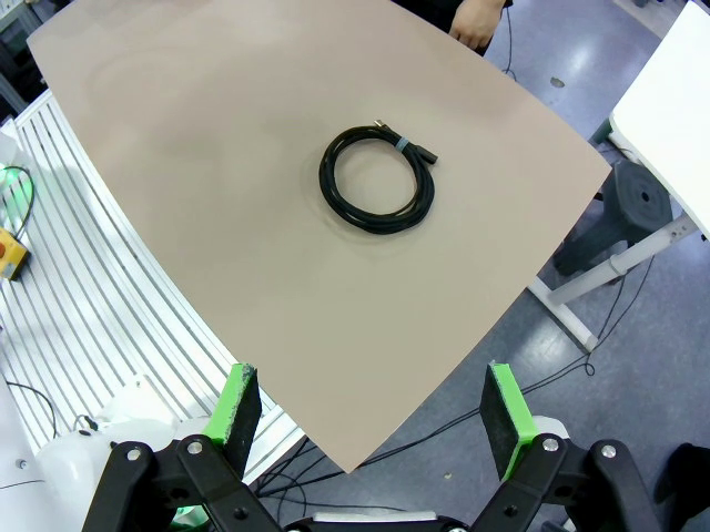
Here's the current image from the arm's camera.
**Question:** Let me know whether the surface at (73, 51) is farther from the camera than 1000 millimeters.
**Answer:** nope

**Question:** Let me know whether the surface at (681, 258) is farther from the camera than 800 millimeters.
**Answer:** yep

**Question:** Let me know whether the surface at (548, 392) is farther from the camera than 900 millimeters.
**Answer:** yep

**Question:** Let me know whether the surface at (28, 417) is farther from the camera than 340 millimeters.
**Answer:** yep

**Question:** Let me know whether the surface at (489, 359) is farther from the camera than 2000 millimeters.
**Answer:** nope

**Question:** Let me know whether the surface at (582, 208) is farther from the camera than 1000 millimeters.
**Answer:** nope

